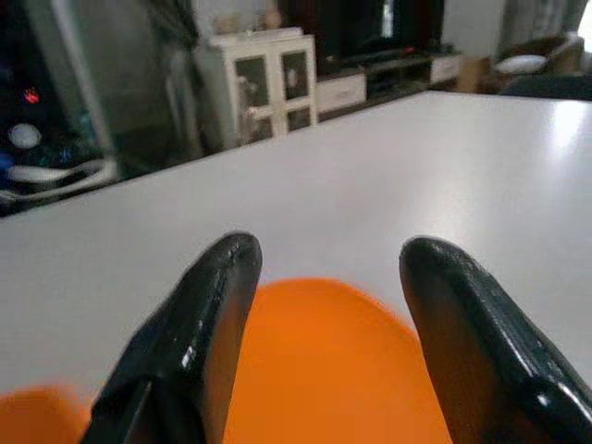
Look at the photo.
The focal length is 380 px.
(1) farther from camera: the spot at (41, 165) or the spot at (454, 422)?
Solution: spot at (41, 165)
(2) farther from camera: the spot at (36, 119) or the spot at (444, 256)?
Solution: spot at (36, 119)
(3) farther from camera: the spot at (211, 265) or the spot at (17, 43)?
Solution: spot at (17, 43)
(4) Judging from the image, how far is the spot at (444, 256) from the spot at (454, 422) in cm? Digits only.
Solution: 3.4
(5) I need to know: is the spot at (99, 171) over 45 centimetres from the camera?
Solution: yes
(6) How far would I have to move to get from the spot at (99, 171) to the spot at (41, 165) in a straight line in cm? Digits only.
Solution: 17.6
